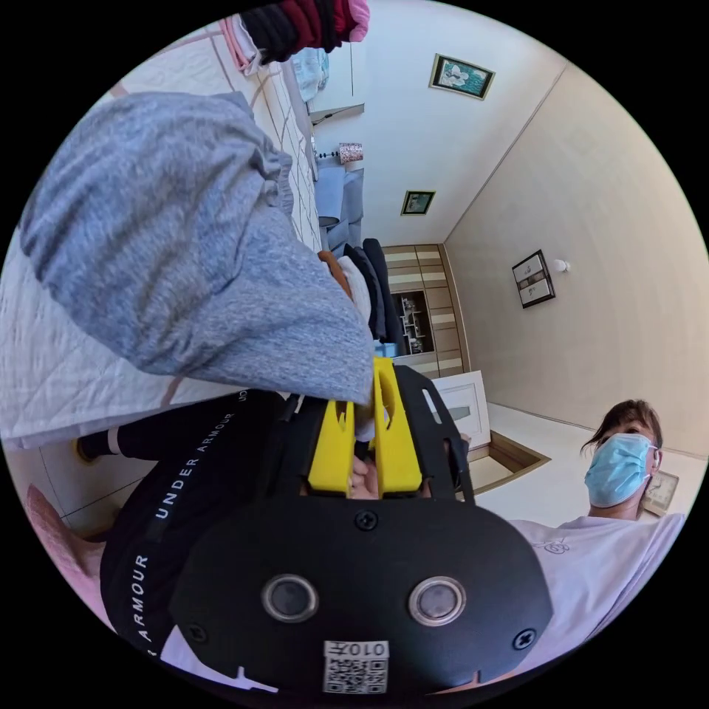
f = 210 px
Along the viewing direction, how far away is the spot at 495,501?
roughly 1103 mm
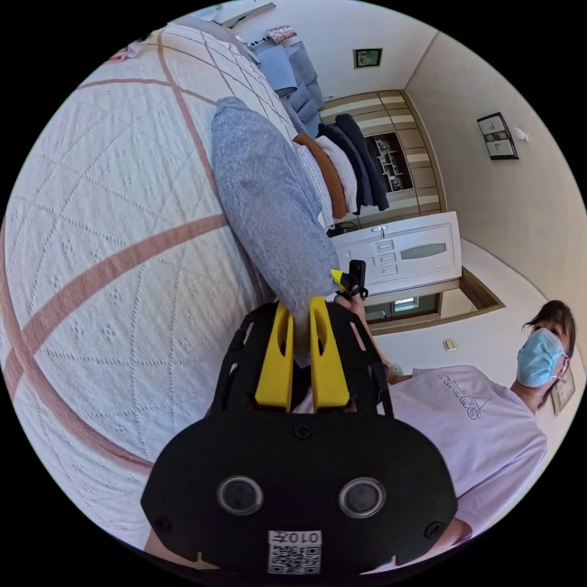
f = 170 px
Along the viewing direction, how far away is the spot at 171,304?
roughly 94 mm
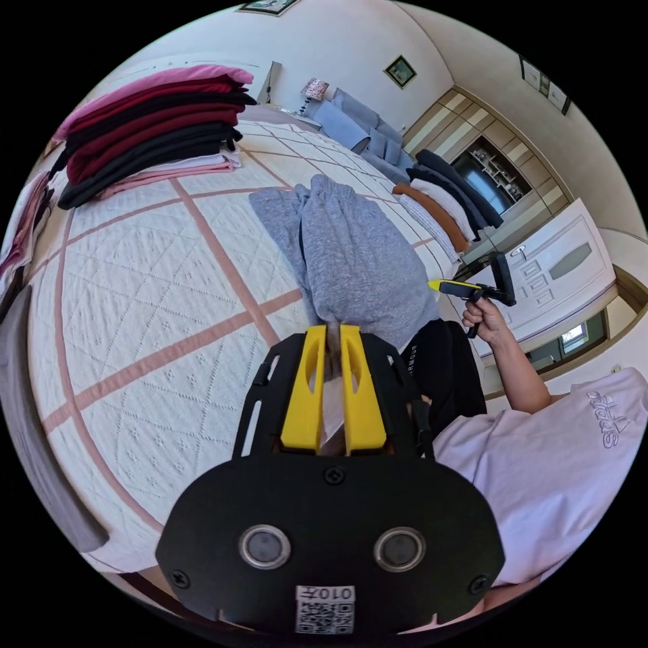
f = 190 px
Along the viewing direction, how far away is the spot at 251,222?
roughly 210 mm
